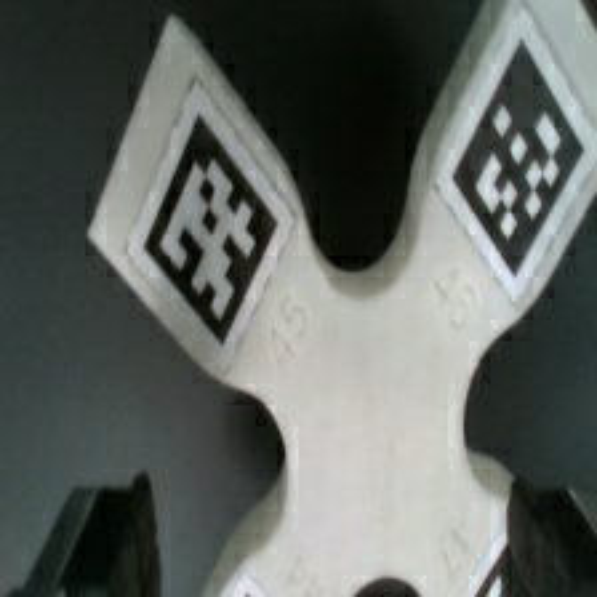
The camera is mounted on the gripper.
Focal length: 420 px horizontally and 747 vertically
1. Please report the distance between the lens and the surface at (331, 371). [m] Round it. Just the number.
0.09
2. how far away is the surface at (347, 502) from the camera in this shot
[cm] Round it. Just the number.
10
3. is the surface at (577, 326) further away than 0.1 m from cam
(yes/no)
yes
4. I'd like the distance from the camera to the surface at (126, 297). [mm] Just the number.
130
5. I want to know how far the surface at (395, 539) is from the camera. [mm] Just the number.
101
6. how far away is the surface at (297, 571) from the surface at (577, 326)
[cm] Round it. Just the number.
10
